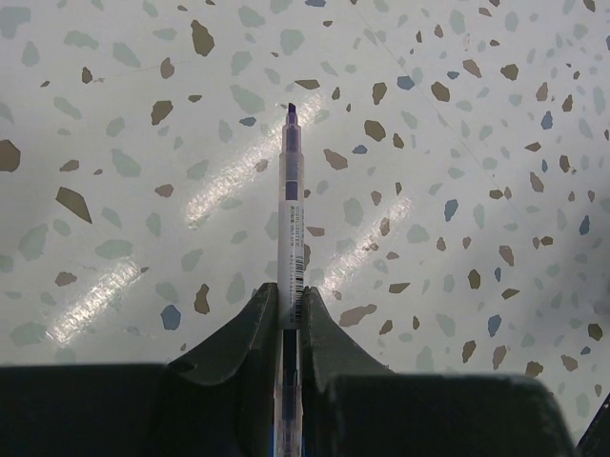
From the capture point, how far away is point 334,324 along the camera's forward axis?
101mm

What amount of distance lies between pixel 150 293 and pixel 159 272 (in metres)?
0.01

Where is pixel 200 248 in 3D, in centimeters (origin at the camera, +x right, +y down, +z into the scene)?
(-7.3, 1.1, 24.4)

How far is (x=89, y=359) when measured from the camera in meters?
0.22

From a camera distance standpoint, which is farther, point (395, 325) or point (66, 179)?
point (395, 325)

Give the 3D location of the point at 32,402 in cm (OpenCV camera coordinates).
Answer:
(-2.3, 1.4, 3.1)

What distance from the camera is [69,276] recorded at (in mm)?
222

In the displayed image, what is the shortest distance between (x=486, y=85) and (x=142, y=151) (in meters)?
0.28

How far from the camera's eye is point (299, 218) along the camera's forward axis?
0.469ft

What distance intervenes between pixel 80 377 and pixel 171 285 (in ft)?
0.71

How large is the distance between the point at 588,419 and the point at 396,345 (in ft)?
0.68

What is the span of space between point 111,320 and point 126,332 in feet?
0.04

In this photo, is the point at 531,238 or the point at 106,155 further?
the point at 531,238

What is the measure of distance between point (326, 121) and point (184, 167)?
107 mm

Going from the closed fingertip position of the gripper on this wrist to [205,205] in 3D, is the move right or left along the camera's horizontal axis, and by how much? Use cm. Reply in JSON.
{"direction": "left", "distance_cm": 6.2}

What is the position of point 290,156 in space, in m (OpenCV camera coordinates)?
(-0.008, -0.030, 0.149)

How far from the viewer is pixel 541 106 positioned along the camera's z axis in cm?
33.4

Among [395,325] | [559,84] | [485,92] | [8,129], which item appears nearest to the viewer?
[8,129]

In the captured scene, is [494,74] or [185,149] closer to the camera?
[185,149]

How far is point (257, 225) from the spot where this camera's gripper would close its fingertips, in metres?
0.12

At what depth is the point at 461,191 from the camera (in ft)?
1.00

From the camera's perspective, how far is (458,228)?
301mm

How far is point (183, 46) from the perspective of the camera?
0.25m

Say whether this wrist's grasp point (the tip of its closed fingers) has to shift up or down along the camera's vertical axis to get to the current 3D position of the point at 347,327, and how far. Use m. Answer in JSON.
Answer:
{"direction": "down", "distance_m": 0.045}

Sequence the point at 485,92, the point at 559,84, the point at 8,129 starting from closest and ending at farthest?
the point at 8,129, the point at 485,92, the point at 559,84

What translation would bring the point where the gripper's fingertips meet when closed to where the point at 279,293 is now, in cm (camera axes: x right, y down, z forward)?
(-0.3, -0.2, -1.5)

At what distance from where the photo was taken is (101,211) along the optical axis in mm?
229
